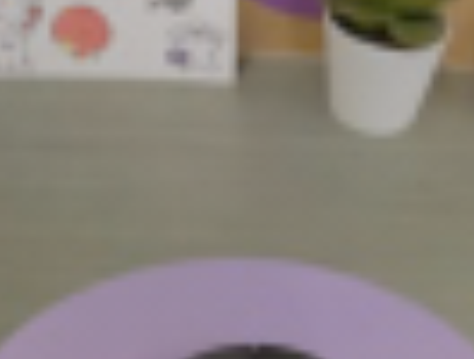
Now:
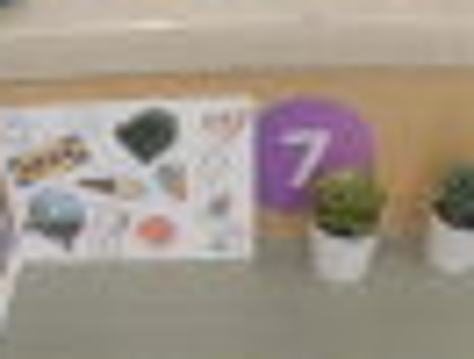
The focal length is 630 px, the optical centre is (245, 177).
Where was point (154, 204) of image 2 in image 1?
out of view
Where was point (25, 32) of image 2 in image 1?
out of view
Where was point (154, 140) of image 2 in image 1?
out of view
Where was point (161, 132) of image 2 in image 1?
out of view
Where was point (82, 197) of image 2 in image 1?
out of view
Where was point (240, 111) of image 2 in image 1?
out of view
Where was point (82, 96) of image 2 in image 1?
out of view
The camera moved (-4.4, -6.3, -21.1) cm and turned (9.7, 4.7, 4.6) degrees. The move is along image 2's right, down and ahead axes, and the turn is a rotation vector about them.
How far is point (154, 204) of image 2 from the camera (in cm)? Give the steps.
Match in image 1: out of view, so can't triangulate
Depth by eye ≈ 53.0 cm
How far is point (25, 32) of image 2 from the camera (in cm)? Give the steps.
Match in image 1: out of view, so can't triangulate
Depth by eye ≈ 44.3 cm
